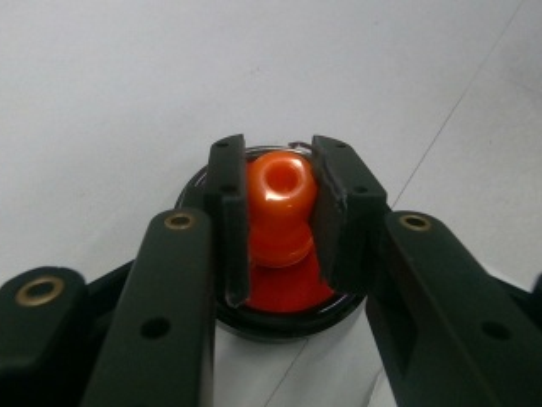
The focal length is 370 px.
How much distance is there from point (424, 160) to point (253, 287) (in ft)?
0.322

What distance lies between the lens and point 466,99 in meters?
0.183

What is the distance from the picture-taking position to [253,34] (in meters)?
0.191

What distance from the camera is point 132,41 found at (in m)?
0.177

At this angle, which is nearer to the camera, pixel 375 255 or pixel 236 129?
pixel 375 255

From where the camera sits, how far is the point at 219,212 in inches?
3.01

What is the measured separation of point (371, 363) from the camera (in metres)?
0.113

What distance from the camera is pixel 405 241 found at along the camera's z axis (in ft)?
0.228

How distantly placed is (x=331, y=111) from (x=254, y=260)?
0.092m

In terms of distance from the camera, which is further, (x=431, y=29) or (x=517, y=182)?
(x=431, y=29)

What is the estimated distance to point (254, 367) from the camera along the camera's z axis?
10.8cm

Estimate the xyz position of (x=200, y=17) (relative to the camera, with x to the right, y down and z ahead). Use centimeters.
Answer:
(-3.8, -9.9, 19.4)

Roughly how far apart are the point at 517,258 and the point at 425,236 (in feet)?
0.302

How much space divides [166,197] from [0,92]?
9.2cm

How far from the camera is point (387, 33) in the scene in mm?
205

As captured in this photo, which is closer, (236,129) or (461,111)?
(236,129)

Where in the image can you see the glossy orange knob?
[280, 204]

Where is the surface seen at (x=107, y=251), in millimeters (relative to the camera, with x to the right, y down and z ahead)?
(-55, 16, 120)
